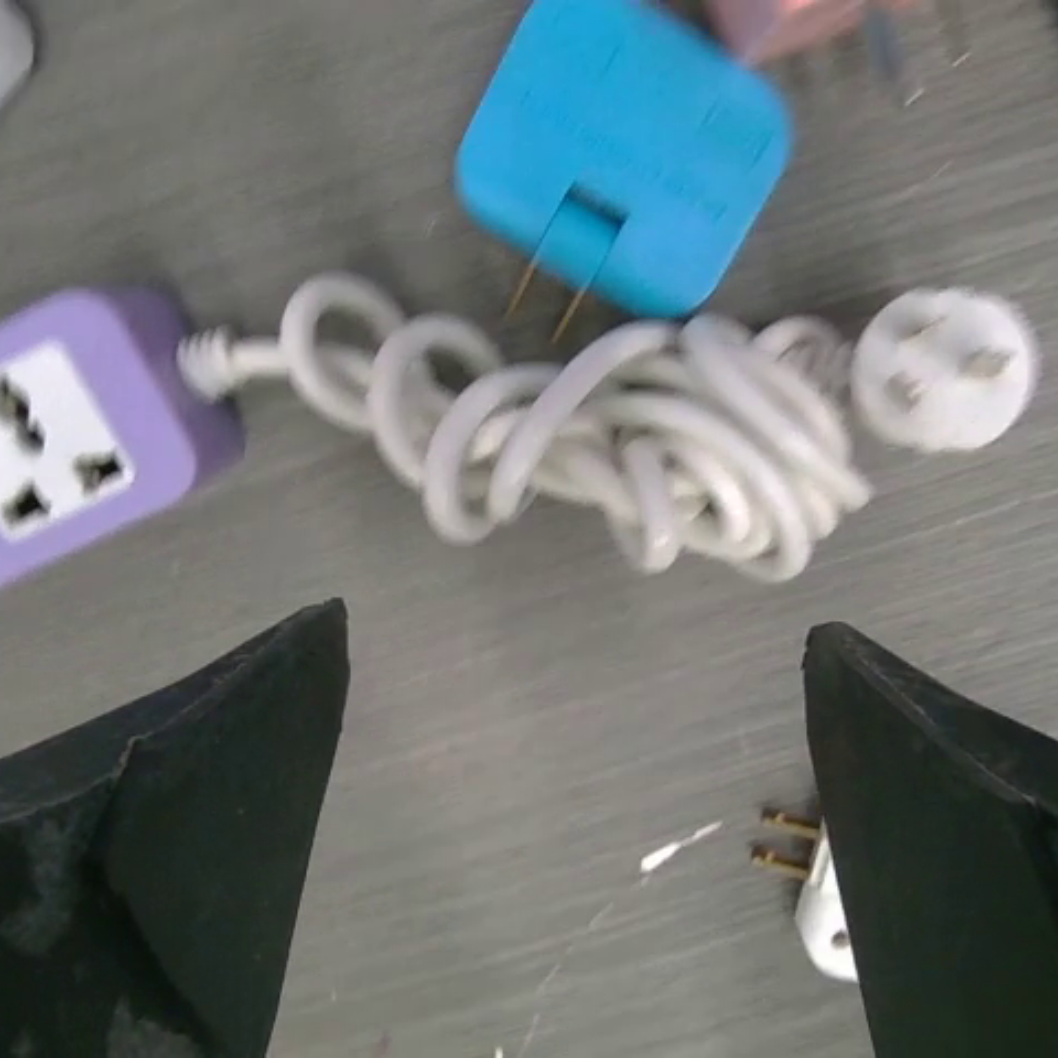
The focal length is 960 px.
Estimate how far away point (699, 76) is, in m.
0.204
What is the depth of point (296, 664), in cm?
12.8
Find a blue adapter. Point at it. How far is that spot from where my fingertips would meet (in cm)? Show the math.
Where the fingertips would meet: at (571, 639), depth ≈ 14.9 cm
Blue adapter: at (622, 155), depth ≈ 20.8 cm
Forward = object depth - fingertip depth = 20.8 - 14.9 = 5.9 cm
Right of the fingertips ≈ 1.0 cm
Down from the fingertips ≈ -9.9 cm
Total distance = √(forward² + right² + down²) = √(5.9² + 1.0² + (-9.9)²) = 11.6 cm
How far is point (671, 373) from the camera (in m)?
0.207
